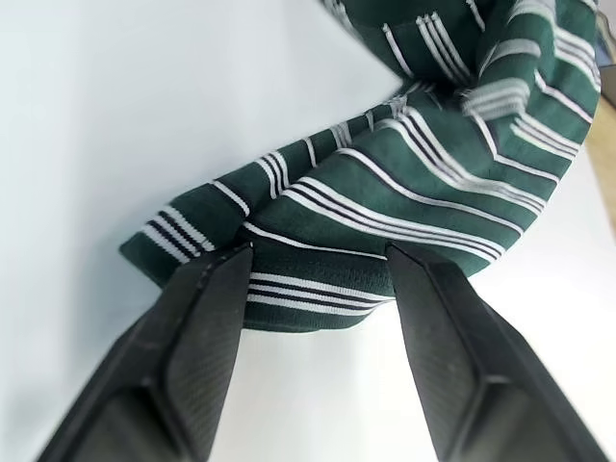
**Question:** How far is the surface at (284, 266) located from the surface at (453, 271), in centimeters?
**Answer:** Approx. 5.3 centimeters.

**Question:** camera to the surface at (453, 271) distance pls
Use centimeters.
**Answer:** Approx. 7.0 centimeters.

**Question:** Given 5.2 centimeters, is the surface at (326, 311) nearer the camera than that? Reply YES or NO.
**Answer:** NO.

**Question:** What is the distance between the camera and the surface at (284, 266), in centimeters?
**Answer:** Approx. 10.1 centimeters.

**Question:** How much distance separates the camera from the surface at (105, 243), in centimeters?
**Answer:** Approx. 8.7 centimeters.

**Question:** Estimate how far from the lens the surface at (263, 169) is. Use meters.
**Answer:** Approx. 0.109 meters.

